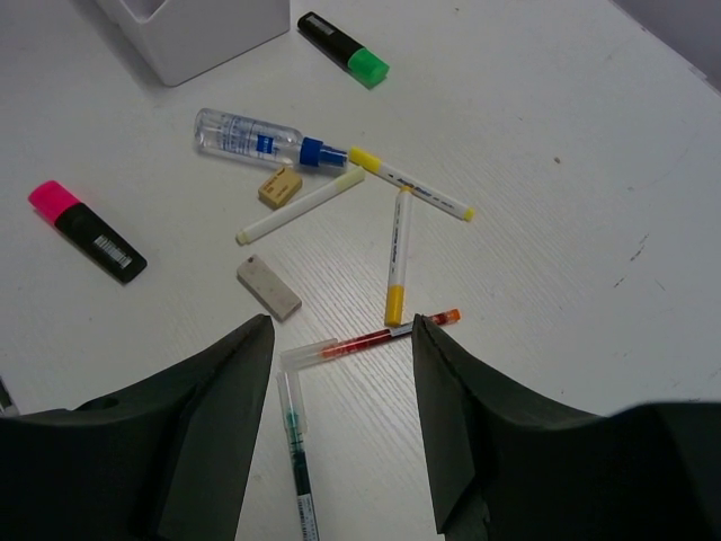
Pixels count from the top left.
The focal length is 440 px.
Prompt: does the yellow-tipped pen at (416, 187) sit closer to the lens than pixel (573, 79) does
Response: yes

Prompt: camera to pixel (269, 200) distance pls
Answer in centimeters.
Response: 36.4 centimeters

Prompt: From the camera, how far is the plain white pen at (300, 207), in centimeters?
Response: 36.7 centimeters

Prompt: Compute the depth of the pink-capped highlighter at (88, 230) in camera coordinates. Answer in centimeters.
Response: 33.5 centimeters

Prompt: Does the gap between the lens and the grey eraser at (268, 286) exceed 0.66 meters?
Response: no

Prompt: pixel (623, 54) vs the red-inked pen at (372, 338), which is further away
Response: pixel (623, 54)

